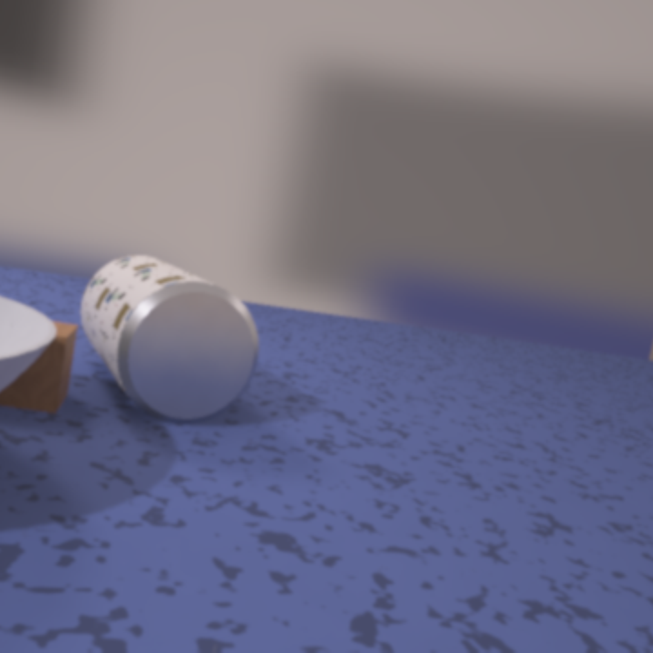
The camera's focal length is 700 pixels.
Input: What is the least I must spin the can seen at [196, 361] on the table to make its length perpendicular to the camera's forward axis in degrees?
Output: 62°.
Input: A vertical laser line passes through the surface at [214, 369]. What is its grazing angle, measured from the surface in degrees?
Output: 0°.
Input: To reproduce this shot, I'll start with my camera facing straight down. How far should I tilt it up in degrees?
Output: 83°.
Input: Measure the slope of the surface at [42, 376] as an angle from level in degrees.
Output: 90°.
